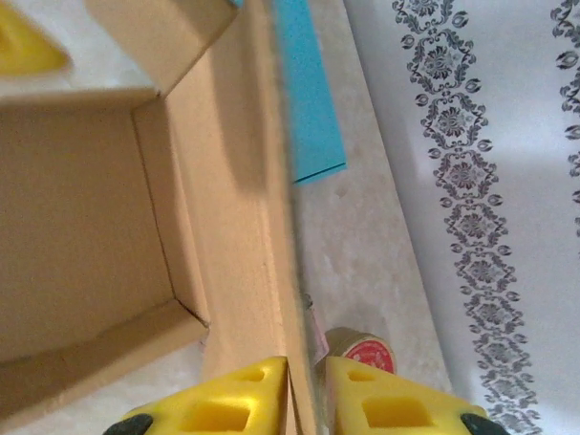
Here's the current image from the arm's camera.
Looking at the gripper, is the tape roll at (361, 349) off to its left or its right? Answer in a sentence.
Horizontally, the tape roll at (361, 349) is offset from the gripper to the right.
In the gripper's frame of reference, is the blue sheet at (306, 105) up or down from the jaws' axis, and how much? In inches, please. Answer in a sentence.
The gripper's vertical error to the blue sheet at (306, 105), expressed in its own frame, is 1.3 in up.
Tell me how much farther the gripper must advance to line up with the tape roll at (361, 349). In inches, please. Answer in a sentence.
The forward distance from the fingertips along the gripper's axis to the tape roll at (361, 349) is 8.0 in.
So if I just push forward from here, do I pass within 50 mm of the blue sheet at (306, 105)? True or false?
True.
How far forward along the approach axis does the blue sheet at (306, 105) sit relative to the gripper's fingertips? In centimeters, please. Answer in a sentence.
The approach-axis offset between the TCP and the blue sheet at (306, 105) is 26.1 cm.
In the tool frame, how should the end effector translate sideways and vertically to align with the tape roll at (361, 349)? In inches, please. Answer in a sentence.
The sideways and vertical offset from the gripper's axis to the tape roll at (361, 349) is 2.1 in right and 7.1 in down.
